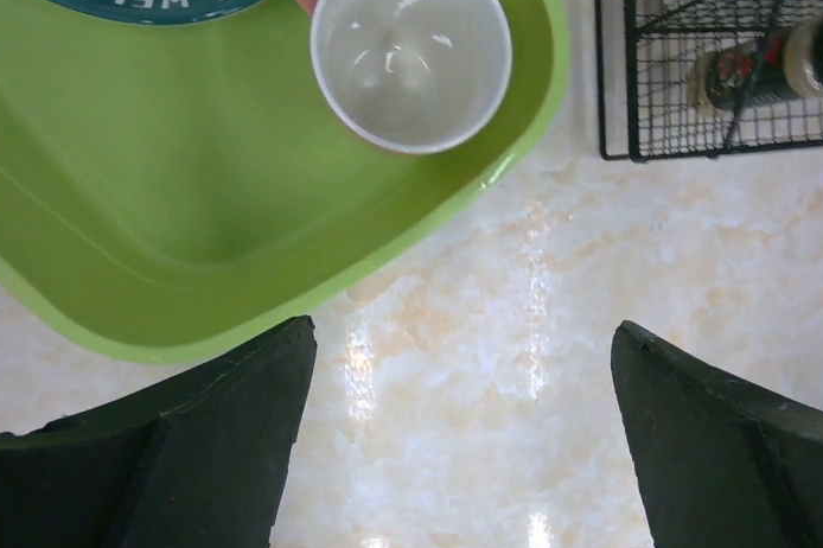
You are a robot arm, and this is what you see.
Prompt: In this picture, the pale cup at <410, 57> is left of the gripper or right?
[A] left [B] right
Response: [A] left

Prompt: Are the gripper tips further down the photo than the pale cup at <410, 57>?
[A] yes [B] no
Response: [A] yes

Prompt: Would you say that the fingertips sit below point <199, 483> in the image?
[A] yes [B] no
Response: [B] no

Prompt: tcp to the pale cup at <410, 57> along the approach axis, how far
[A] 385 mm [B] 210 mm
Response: [B] 210 mm

